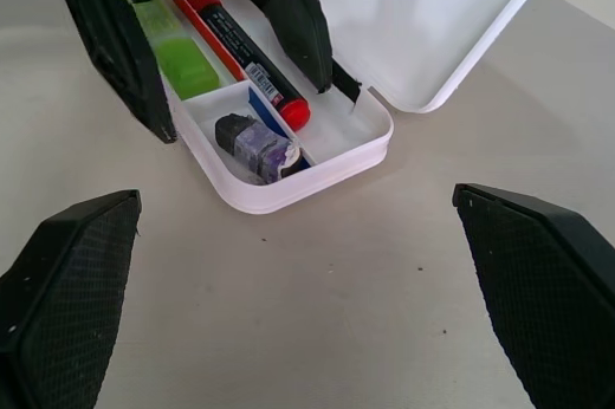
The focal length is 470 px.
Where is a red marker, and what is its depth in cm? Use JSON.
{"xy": [238, 51], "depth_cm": 23.1}
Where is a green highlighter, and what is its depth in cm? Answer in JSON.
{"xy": [182, 62], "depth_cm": 22.3}
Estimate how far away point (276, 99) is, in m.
0.213
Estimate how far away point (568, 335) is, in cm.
6.7
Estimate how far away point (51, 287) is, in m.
0.063
